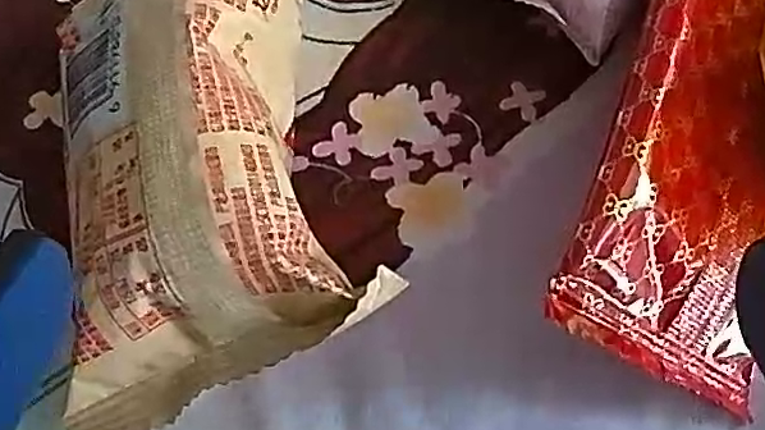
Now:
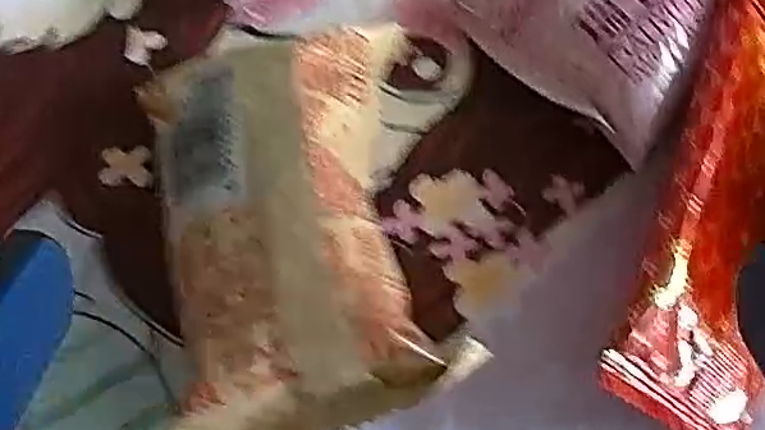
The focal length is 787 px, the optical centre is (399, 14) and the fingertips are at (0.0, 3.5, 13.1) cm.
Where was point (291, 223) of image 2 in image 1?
[168, 140]
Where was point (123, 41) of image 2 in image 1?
out of view
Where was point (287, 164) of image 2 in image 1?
[168, 77]
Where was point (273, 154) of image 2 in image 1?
[155, 68]
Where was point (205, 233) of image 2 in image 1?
[92, 162]
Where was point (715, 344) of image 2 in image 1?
[700, 265]
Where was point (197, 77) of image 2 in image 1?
[100, 2]
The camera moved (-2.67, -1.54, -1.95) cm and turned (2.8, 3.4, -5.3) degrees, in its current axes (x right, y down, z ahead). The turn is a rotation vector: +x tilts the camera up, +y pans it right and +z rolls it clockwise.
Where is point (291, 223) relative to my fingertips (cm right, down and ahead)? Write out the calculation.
Match in image 1: (168, 140)
Lens distortion: small
With the camera's turn undone = (168, 140) rotated by (-2.8, -3.4, 5.3) degrees = (101, 158)
Shift in x = 101 - 291 = -190 px
Pixels from centre = 101 - 399 = -298 px
Depth = (focal length * move right - pixels from centre * move ahead) / shift = (787 * (-2.67) - (-298) * (-1.95)) / (-190) = (-2101.29 - 581.1) / (-190) = -2682.39 / (-190) = 14.1 cm
Right of the camera ~ -2.0 cm
Down from the camera ~ 3.9 cm
Offset = (right, down, depth) - fingertips = (-2.0, 3.9, 14.1) - (0.0, 3.5, 13.1) = (-2.0, 0.4, 1.0) cm
Between the fingers? maybe
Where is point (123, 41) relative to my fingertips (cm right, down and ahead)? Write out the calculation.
Match in image 1: out of view, so can't triangulate
Estimated depth ~ 20.6 cm
Right of the camera ~ -7.6 cm
Down from the camera ~ 0.7 cm
Offset = (right, down, depth) - fingertips = (-7.6, 0.7, 20.6) - (0.0, 3.5, 13.1) = (-7.6, -2.8, 7.5) cm
Between the fingers? no
